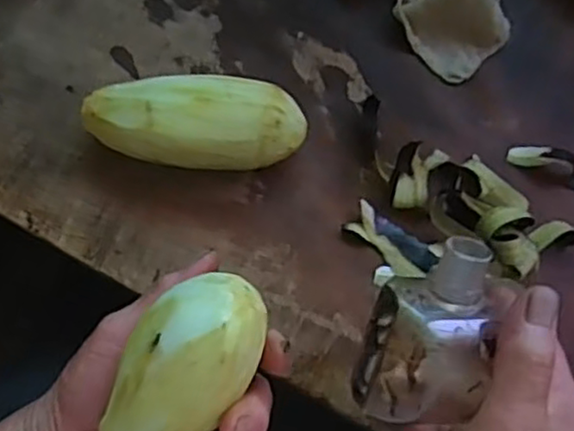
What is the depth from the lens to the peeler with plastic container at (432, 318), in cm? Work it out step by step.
Edges: (455, 235), (454, 425)
Actual span across the view: about 7.8 cm
Span in the image = sqrt((455 - 454)^2 + (425 - 235)^2) = 190 px
Focal length: about 690 px
Distance from the camera = focal length * actual span / span in the image = 690 * 7.8 / 190 = 28.3 cm
